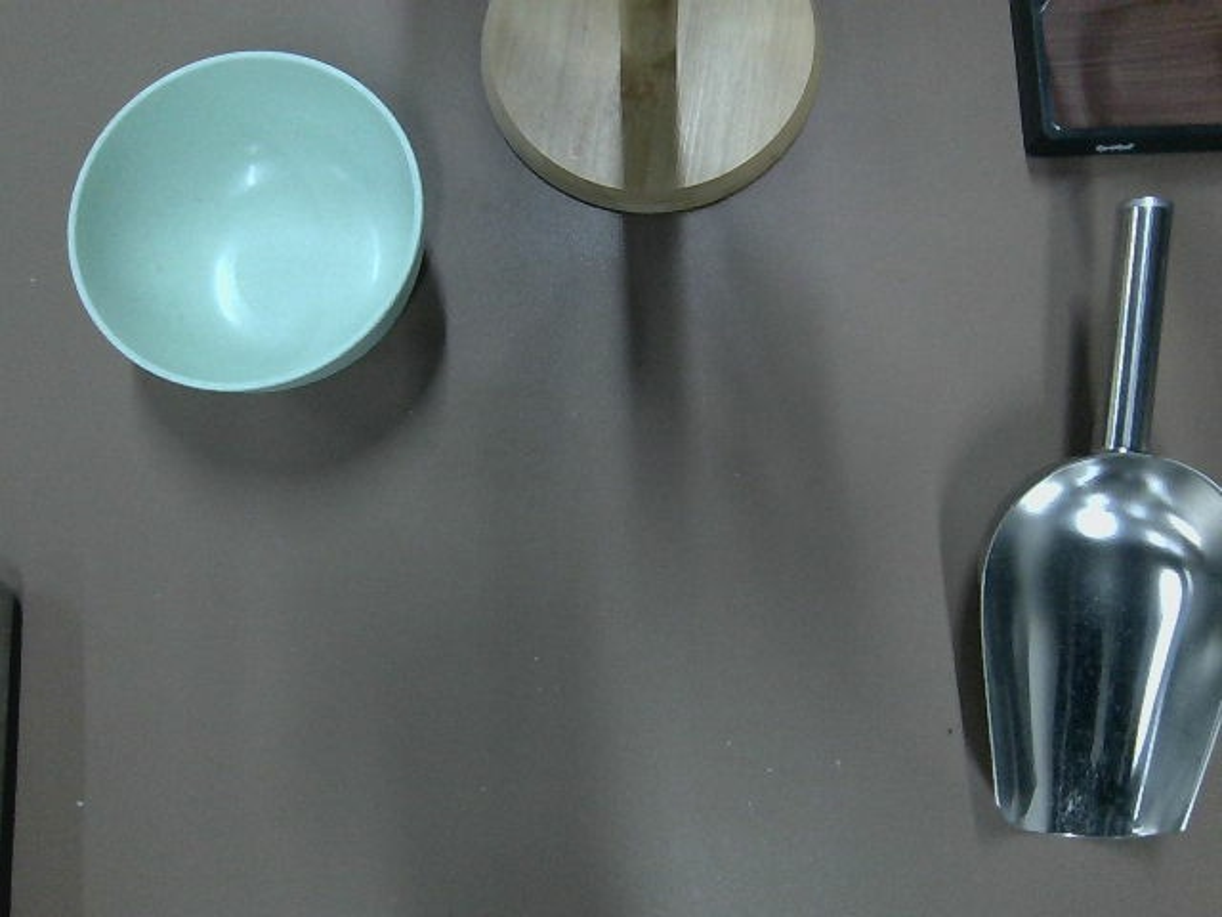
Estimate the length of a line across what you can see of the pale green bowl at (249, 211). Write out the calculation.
Real span ≈ 13.2 cm
Edges: (69, 221), (421, 221)
Span in pixels = 421 - 69 = 352 px
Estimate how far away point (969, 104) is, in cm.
38.5
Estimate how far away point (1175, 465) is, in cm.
30.8
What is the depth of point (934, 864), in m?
0.34
